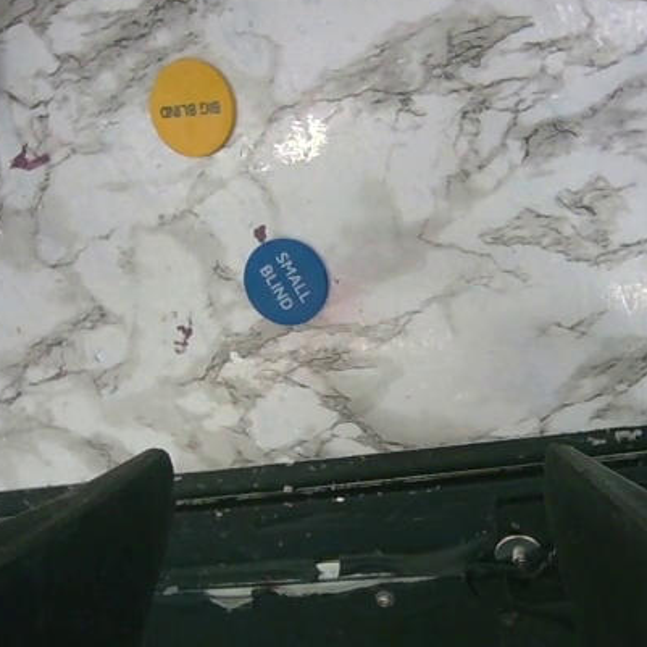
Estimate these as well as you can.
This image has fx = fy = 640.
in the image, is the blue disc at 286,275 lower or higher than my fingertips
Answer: Higher
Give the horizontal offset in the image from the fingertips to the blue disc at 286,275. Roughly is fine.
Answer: Left 5 cm
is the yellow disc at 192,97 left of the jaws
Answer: Yes
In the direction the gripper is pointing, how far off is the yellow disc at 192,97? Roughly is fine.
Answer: ~24 cm
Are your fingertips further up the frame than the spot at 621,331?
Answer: No
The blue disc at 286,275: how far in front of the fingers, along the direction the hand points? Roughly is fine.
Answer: ~19 cm
